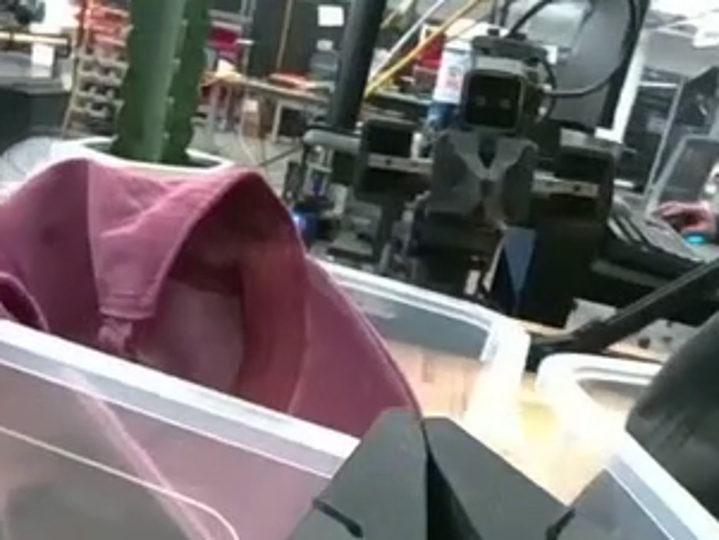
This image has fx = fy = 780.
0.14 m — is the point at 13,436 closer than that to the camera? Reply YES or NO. NO
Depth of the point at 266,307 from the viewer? 0.378 m
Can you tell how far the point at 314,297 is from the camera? 0.370 m
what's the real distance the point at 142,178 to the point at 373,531 0.339 m
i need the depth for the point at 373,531 0.069 m
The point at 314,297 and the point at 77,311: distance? 0.113 m
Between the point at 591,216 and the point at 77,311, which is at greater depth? The point at 591,216
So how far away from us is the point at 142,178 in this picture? 0.383 m
